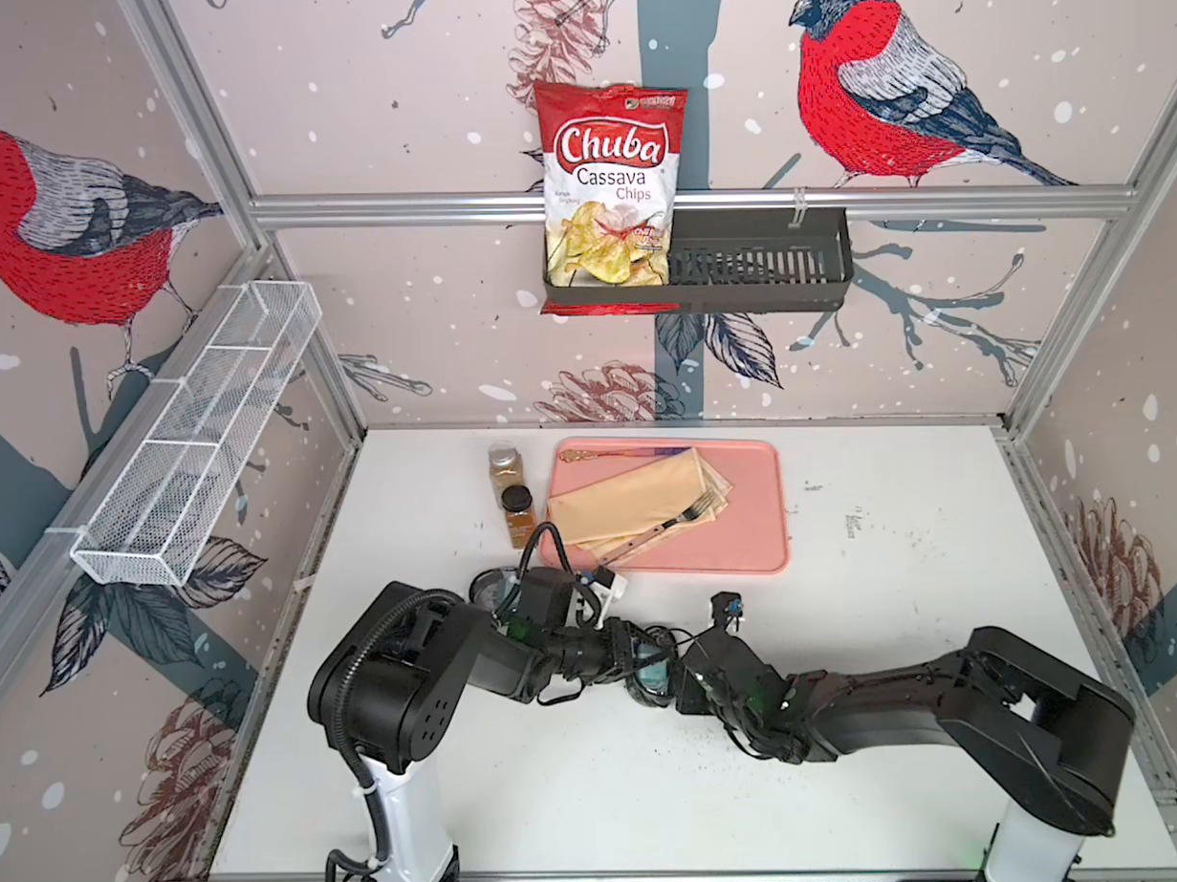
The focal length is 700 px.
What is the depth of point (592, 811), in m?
0.838
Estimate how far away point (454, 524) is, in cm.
109.8
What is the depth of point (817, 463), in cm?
117.2
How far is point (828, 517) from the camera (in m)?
1.102
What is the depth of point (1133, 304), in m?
1.006
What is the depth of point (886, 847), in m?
0.814
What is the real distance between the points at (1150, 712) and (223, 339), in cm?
130.7
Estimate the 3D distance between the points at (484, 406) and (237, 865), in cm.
74.6
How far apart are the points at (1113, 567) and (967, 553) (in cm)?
20.4
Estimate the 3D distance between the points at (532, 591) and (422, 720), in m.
0.305
